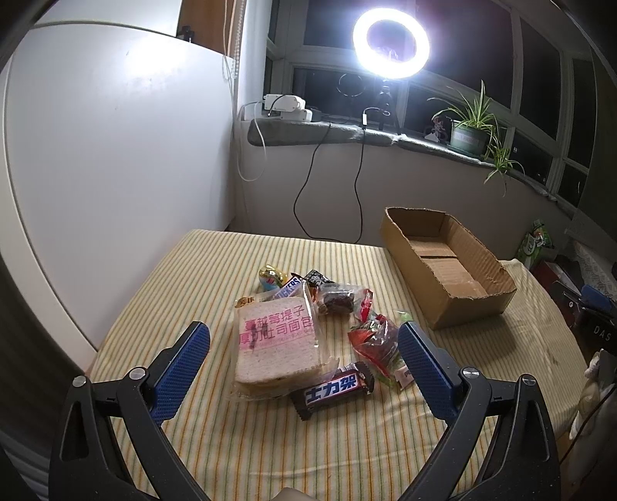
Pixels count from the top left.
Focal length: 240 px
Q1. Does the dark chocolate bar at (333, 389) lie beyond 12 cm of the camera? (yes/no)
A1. yes

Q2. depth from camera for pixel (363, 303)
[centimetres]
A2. From where the picture was taken, pixel (363, 303) is about 28.6 cm away.

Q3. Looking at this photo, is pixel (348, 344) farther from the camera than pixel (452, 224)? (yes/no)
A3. no

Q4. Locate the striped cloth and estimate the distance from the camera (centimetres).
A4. (347, 442), 16.2 cm

